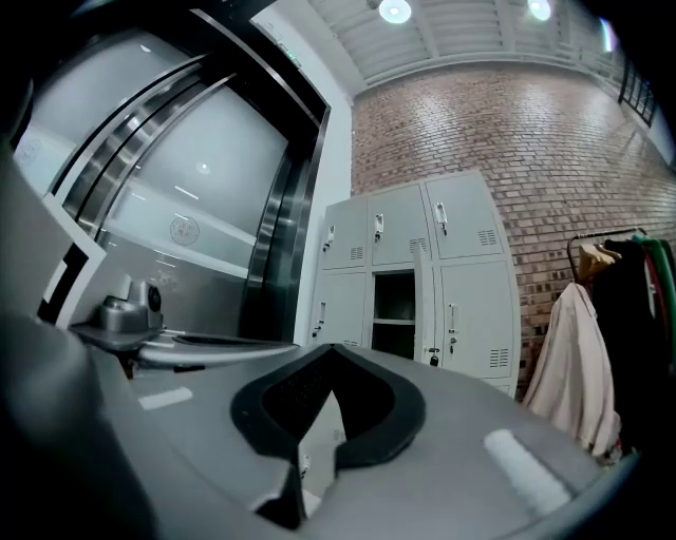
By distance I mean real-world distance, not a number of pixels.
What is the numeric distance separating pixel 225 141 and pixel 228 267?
731 millimetres

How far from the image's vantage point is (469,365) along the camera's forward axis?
404mm

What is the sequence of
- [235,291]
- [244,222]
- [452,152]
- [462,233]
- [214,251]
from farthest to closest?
[452,152] → [244,222] → [235,291] → [214,251] → [462,233]

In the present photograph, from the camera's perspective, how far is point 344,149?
1.51 metres

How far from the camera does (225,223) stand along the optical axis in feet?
2.25

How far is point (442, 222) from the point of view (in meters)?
0.60

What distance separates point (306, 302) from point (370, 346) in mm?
391

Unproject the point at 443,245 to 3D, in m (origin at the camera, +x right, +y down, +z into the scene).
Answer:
(0.429, -0.092, 0.577)

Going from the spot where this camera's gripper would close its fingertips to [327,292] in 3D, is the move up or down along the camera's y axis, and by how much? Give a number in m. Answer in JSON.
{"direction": "down", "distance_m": 0.075}

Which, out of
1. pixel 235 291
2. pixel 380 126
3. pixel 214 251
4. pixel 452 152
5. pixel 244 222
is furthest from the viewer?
pixel 380 126

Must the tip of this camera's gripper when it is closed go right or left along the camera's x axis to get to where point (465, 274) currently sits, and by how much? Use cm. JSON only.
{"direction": "right", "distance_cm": 48.3}

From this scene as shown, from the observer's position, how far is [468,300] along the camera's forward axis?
0.47 m

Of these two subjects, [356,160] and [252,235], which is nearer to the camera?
[252,235]

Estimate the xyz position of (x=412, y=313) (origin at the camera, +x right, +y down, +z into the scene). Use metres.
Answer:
(0.341, 0.211, 0.675)

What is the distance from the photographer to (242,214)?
76.7 cm

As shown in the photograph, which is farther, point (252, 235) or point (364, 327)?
point (252, 235)

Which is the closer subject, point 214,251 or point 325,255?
point 214,251

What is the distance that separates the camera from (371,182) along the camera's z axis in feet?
4.60

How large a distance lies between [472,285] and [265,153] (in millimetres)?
1362

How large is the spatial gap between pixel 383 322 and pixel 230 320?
0.70 m

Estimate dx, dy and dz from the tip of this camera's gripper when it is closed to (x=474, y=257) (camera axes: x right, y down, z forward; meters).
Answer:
(0.528, -0.090, 0.390)

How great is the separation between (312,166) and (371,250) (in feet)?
2.34

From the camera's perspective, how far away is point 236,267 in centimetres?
72.0

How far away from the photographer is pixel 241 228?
759 mm

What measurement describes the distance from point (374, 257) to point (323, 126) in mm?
1307

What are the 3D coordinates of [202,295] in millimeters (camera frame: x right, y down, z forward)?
(-592, 123, 570)

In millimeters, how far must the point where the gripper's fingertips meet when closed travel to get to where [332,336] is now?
670
